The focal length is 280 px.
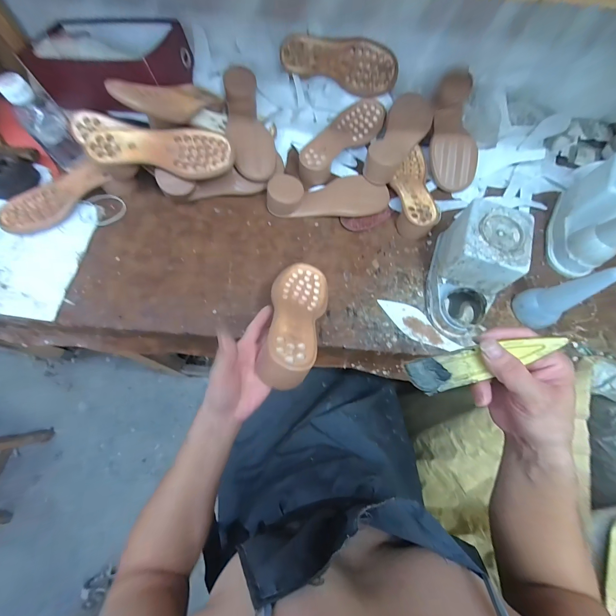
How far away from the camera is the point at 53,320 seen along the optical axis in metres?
0.470

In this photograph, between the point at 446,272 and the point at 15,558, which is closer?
the point at 446,272

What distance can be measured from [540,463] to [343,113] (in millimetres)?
686

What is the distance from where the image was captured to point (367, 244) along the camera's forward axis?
543mm

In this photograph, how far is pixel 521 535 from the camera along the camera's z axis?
29.8 centimetres

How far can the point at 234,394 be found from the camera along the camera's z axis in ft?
1.080

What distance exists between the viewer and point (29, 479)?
0.984 meters

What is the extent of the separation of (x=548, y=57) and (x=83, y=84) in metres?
0.966

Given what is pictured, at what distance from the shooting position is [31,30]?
1.920 ft

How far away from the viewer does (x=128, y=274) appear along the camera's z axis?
504mm

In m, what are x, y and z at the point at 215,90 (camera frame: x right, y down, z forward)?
(-0.195, -0.463, 0.594)

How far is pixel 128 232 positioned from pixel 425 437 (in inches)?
30.57

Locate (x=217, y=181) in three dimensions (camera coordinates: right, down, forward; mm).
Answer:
(-180, -252, 556)

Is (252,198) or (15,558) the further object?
(15,558)

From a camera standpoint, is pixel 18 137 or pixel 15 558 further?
pixel 15 558

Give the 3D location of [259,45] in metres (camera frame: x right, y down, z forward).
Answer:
(-0.103, -0.552, 0.589)

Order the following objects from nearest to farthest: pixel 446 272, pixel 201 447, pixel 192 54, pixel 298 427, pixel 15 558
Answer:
pixel 201 447, pixel 446 272, pixel 298 427, pixel 192 54, pixel 15 558

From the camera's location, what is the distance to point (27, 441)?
946 mm

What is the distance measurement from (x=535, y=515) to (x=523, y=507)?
0.035 ft

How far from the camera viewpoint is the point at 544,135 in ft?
2.011

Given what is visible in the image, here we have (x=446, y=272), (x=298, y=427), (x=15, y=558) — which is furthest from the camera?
(x=15, y=558)

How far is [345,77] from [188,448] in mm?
751

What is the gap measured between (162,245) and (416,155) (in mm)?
555
